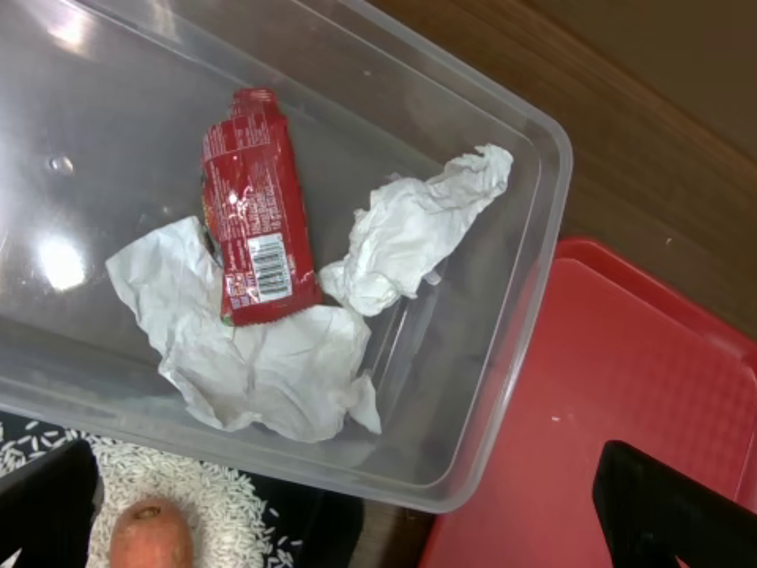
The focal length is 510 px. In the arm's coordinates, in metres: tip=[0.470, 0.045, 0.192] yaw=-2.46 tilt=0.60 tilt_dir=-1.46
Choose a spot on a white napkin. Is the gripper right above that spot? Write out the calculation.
White napkin: at (267, 373)
Where the gripper would land: (232, 367)
Error right in the picture ≈ 0.018 m
Error up in the picture ≈ -0.004 m
Picture right, in the arm's axes = (cos(yaw), sin(yaw)) = (cos(-2.46), sin(-2.46)) = (-0.777, -0.630)
Picture up, in the arm's axes = (-sin(yaw), cos(yaw)) = (0.630, -0.777)
Move = error right × picture right + error up × picture up = 0.018 × (-0.777, -0.630) + (-0.004) × (0.630, -0.777) = (-0.017, -0.008) m
Goal = tip + move = (0.470, 0.045) + (-0.017, -0.008) = (0.453, 0.037) m
Distance to move = √((-0.017)² + (-0.008)²) = 0.019 m
Lined up (within 0.02 m)? 0.019 < 0.02, so yes
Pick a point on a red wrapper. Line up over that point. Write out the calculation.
Red wrapper: at (253, 207)
Where the gripper would land: (232, 367)
Error right in the picture ≈ 0.008 m
Error up in the picture ≈ 0.078 m
Picture right, in the arm's axes = (cos(yaw), sin(yaw)) = (cos(-2.46), sin(-2.46)) = (-0.777, -0.630)
Picture up, in the arm's axes = (-sin(yaw), cos(yaw)) = (0.630, -0.777)
Move = error right × picture right + error up × picture up = 0.008 × (-0.777, -0.630) + 0.078 × (0.630, -0.777) = (0.043, -0.066) m
Goal = tip + move = (0.470, 0.045) + (0.043, -0.066) = (0.513, -0.021) m
Distance to move = √(0.043² + (-0.066)²) = 0.079 m
Already lined up (within 0.02 m)? 0.079 ≥ 0.02, so no
